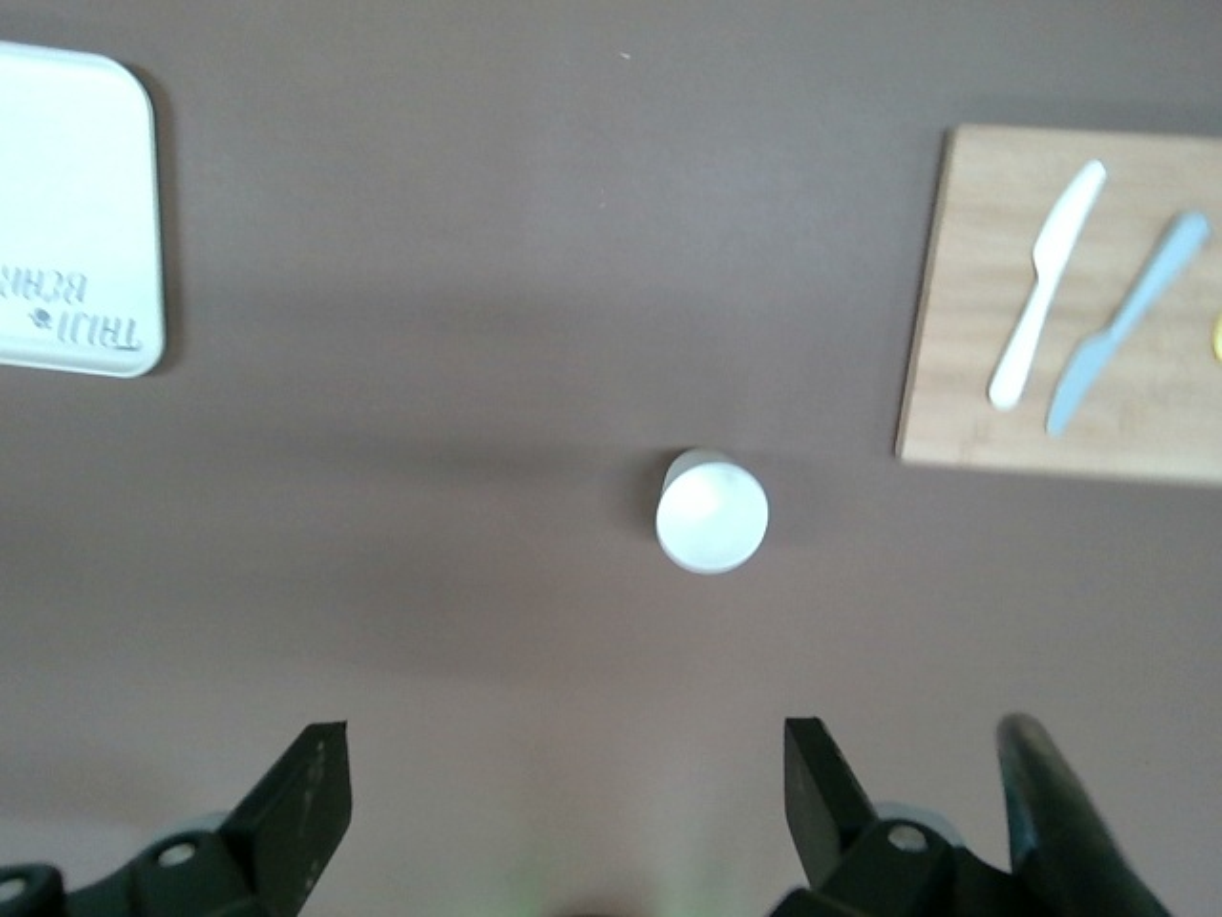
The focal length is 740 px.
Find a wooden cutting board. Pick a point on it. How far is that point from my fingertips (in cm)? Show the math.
Where the fingertips would meet: at (566, 730), depth ≈ 16.4 cm
Wooden cutting board: at (1148, 421), depth ≈ 55.3 cm
Forward = object depth - fingertip depth = 55.3 - 16.4 = 38.9 cm
Right of the fingertips ≈ 41.4 cm
Down from the fingertips ≈ -9.0 cm
Distance = √(forward² + right² + down²) = √(38.9² + 41.4² + (-9.0)²) = 57.5 cm
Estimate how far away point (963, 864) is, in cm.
10.1
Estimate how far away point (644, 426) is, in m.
0.571
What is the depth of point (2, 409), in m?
0.573
